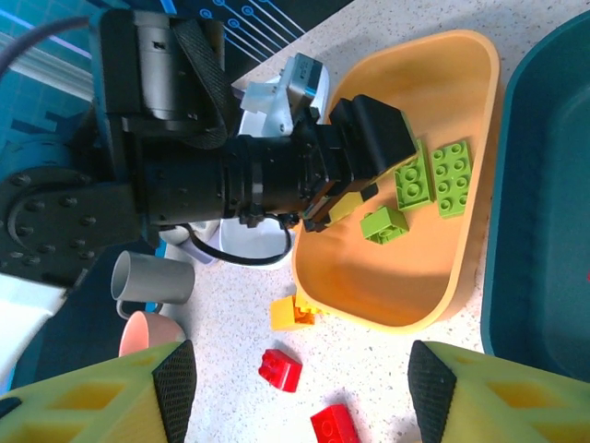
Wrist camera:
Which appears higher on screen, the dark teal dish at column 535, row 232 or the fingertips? The dark teal dish at column 535, row 232
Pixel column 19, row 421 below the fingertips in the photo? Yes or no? Yes
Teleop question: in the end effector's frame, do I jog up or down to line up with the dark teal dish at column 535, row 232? Down
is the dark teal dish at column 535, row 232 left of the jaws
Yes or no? No
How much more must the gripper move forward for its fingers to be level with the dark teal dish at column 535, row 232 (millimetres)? 159 millimetres
